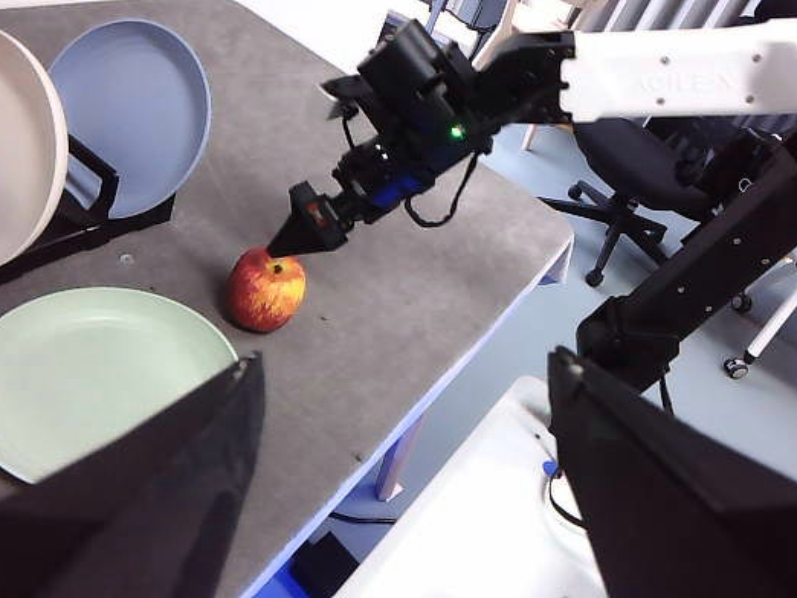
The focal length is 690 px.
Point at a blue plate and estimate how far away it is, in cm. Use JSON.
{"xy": [130, 80], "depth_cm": 69.7}
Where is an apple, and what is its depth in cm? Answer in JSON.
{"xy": [266, 286], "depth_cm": 63.4}
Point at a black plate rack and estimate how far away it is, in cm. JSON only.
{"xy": [77, 228], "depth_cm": 65.5}
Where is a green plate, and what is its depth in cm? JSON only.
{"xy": [80, 365], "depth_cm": 55.5}
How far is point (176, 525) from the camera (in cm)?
9.3
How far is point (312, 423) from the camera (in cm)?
60.3
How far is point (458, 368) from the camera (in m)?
0.747
